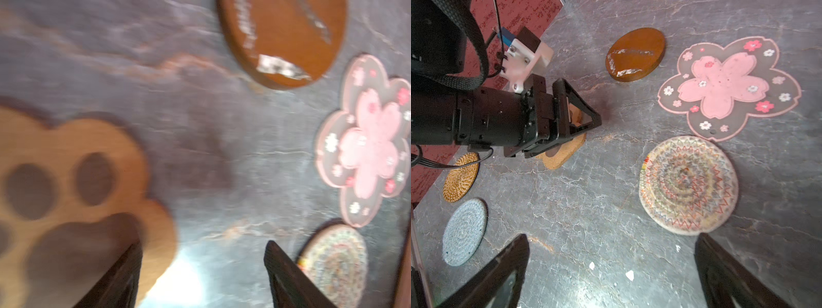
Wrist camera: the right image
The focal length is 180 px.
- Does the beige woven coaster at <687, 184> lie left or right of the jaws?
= right
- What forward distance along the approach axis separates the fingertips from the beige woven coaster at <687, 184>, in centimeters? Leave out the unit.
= 9.9
